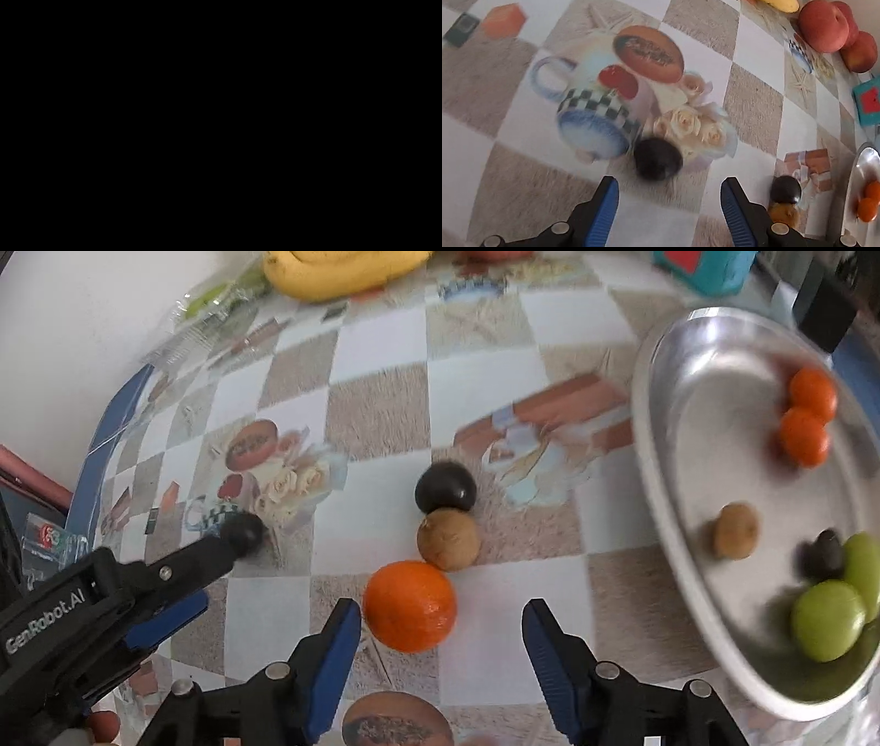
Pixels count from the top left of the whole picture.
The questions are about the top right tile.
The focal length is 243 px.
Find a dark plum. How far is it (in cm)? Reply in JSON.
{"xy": [657, 158], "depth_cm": 13.4}
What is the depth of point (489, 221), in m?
0.10
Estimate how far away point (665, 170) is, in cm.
13.4
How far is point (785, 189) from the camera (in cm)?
16.9
